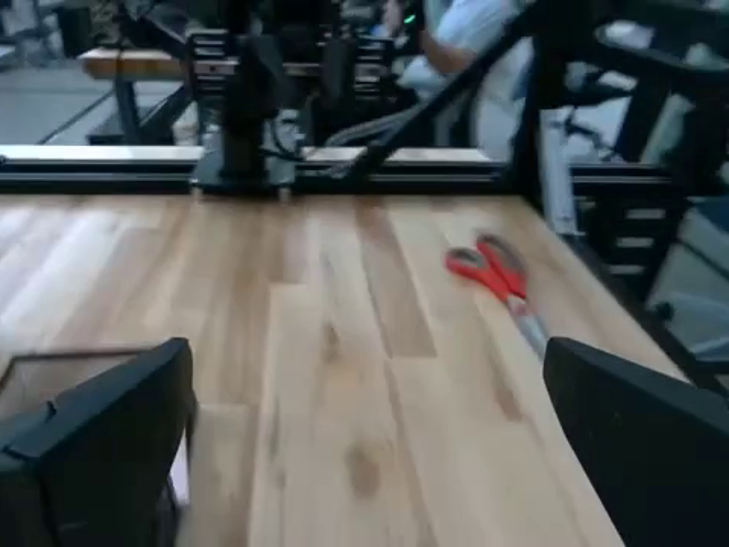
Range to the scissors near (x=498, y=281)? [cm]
47.3
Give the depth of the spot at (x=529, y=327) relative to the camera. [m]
0.425
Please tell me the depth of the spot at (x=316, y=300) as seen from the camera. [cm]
44.5
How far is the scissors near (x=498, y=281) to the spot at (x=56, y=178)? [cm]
55.4
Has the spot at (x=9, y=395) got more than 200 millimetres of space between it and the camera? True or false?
true
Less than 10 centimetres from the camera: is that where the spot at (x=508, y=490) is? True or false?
false
